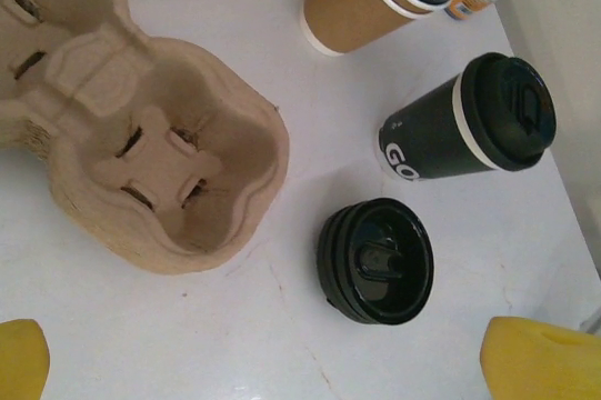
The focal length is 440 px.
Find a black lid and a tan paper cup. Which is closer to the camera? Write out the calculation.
Black lid: at (508, 105), depth ≈ 29.4 cm
Tan paper cup: at (352, 7), depth ≈ 32.5 cm
Compare the depths: 29.4 < 32.5
Closer to the camera: black lid
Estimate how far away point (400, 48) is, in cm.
44.3
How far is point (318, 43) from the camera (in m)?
0.38
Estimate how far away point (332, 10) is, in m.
0.34
